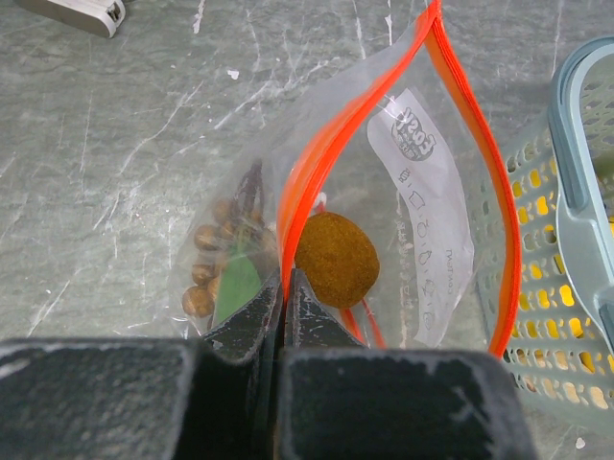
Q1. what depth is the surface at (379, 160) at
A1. 0.400 m.

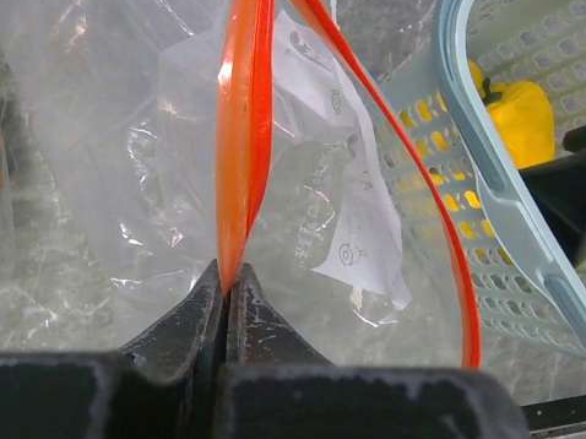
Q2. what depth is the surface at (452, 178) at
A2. 0.323 m.

